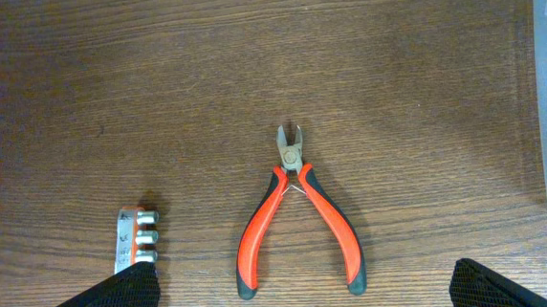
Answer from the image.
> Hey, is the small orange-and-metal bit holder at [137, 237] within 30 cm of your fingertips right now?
Yes.
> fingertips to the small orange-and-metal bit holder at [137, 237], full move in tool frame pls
Left: 10.7 cm / down: 5.4 cm / forward: 8.5 cm.
